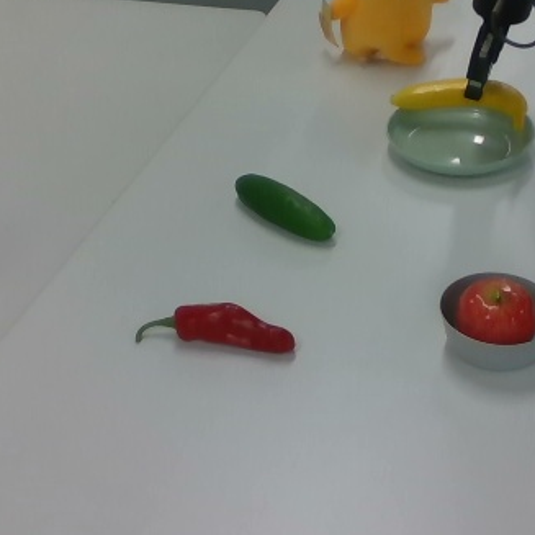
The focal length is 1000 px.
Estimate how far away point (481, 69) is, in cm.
129.1
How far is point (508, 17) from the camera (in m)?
1.255
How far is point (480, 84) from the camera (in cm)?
133.9
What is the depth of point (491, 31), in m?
1.272
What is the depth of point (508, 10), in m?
1.247
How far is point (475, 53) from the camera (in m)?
1.270
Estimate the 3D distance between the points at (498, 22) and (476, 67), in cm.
6.4
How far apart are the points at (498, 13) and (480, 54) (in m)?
0.054
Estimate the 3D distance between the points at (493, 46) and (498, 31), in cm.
2.2
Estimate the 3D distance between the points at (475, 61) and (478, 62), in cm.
0.5
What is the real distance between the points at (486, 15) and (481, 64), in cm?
6.2
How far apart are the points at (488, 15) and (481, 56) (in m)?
0.051
